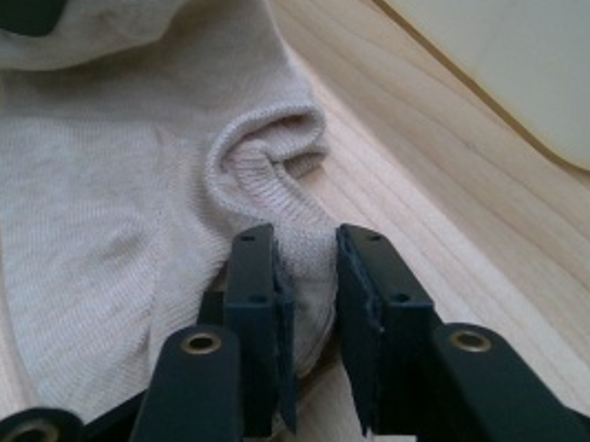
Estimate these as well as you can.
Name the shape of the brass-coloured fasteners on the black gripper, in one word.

Round

Which is further off, pixel (445, 332) or pixel (487, 102)? Reply in plain English.

I think pixel (487, 102).

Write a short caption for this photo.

Black gripper pinching beige knit fabric

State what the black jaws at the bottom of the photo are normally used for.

They are used to grip and hold objects.

Going by depth from the camera, is pixel (546, 222) the nearer one relative to the point seen at (272, 151)?

nope

The point seen at (272, 151) from pixel (546, 222), distance? Answer in m. Reply in plain English.

approx 0.082 meters

Could you estimate how far pixel (376, 438) is from the camera? Answer in m. Reply in plain English.

0.104 meters from the camera.

